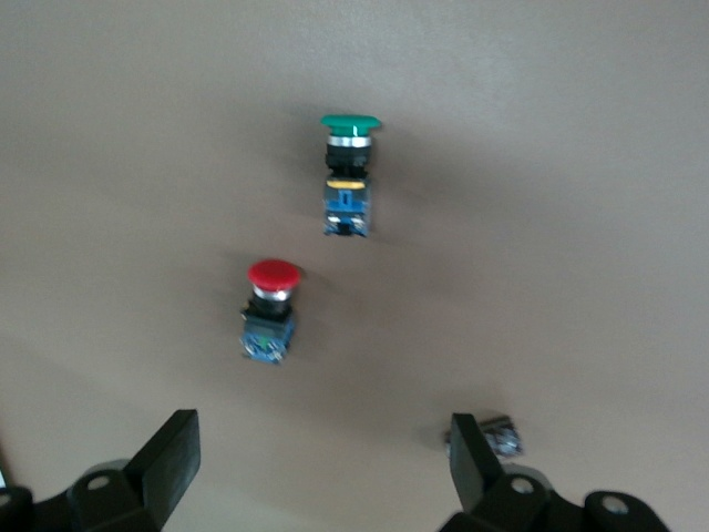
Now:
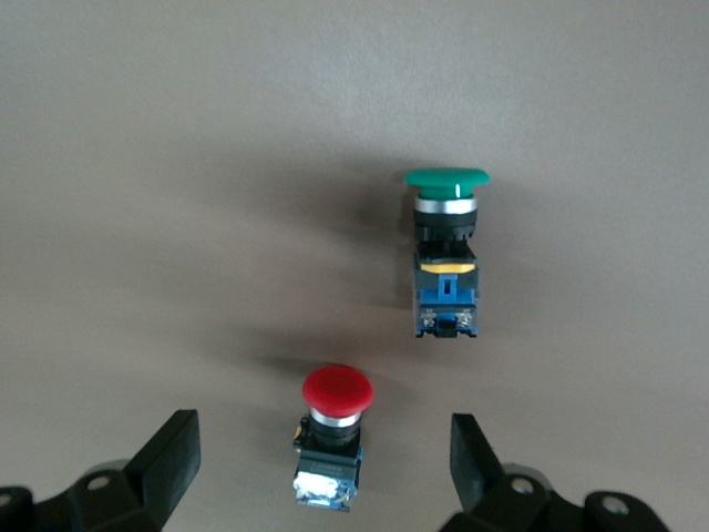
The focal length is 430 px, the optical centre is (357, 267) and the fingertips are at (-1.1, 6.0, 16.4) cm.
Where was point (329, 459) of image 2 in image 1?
[266, 324]
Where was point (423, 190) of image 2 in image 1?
[331, 128]
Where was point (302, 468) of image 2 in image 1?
[247, 329]
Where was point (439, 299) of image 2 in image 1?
[339, 208]
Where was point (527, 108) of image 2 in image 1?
[414, 74]
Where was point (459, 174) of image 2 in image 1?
[356, 118]
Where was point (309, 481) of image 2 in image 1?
[251, 339]
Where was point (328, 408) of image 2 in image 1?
[266, 286]
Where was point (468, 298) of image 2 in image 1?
[359, 208]
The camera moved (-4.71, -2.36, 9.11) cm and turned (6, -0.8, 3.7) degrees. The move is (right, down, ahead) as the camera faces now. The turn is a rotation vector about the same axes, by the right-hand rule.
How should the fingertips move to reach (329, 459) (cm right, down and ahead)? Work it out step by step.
Same point in image 1: (266, 324)
Lens distortion: small
With the camera's turn undone = (266, 324) rotated by (-6, 0.8, -3.7) degrees = (276, 376)
Disparity in y = 376 - 459 = -83 px
Pixels from centre = 376 - 267 = 109 px
Depth = (focal length * move down - pixels from centre * move ahead) / disparity = (430 * (-2.36) - 109 * 9.11) / (-83) = (-1014.8 - 992.99) / (-83) = -2007.79 / (-83) = 24.2 cm
Right of the camera = (x - centre x) * depth / focal length = (329 - 357) * 24.2 / 430 = -1.6 cm
Down from the camera = (y - centre y) * depth / focal length = (459 - 267) * 24.2 / 430 = 10.8 cm
From the fingertips = (right, down, depth) - fingertips = (-1.6, 10.8, 24.2) - (-1.1, 6.0, 16.4) = (-0.5, 4.8, 7.8) cm
Is that point where the fingertips would close? no
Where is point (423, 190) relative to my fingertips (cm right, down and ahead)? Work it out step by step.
Same point in image 1: (331, 128)
Lens distortion: small
With the camera's turn undone = (331, 128) rotated by (-6, 0.8, -3.7) degrees = (330, 178)
Disparity in x = 330 - 423 = -93 px
Pixels from centre = 330 - 357 = -27 px
Depth = (focal length * move right - pixels from centre * move ahead) / disparity = (430 * (-4.71) - (-27) * 9.11) / (-93) = (-2025.3 - (-245.97)) / (-93) = -1779.33 / (-93) = 19.1 cm
Right of the camera = (x - centre x) * depth / focal length = (423 - 357) * 19.1 / 430 = 2.9 cm
Down from the camera = (y - centre y) * depth / focal length = (190 - 267) * 19.1 / 430 = -3.4 cm
From the fingertips = (right, down, depth) - fingertips = (2.9, -3.4, 19.1) - (-1.1, 6.0, 16.4) = (4.0, -9.4, 2.7) cm
Is that point where the fingertips would close? no
